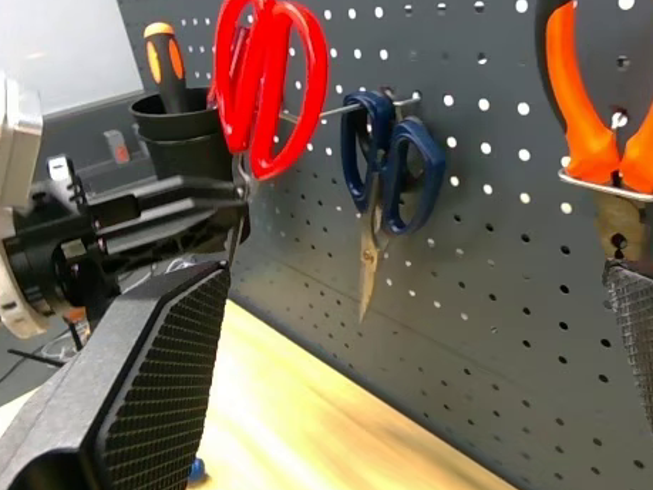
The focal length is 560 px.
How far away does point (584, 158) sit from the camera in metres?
0.21

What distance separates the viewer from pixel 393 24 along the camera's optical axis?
301 mm

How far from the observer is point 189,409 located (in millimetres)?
84

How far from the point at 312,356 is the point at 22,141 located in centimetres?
38.3

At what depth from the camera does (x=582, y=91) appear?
206 millimetres

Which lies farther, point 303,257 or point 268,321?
point 268,321

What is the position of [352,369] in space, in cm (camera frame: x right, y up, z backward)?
(2.5, -11.5, -52.4)

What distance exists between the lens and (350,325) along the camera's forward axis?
0.50 metres

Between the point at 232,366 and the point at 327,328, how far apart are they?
107mm

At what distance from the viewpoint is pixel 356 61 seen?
337mm

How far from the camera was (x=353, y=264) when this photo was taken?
447 mm

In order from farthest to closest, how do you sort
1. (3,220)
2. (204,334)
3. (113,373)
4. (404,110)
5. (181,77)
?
(181,77), (404,110), (3,220), (204,334), (113,373)

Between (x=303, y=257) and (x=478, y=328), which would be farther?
(x=303, y=257)

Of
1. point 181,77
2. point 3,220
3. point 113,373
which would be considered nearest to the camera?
point 113,373

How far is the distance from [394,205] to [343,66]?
0.09m

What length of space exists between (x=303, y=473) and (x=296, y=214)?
0.683 feet

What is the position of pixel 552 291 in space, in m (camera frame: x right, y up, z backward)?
(0.119, -0.024, -0.289)

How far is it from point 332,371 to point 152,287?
1.515 feet

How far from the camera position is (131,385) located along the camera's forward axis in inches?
2.66

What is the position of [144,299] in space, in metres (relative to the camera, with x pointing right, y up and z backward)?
(-0.026, -0.008, -0.081)

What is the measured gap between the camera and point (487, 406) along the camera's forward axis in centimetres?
38.3

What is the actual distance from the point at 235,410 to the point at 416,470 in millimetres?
180

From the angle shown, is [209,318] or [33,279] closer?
[209,318]
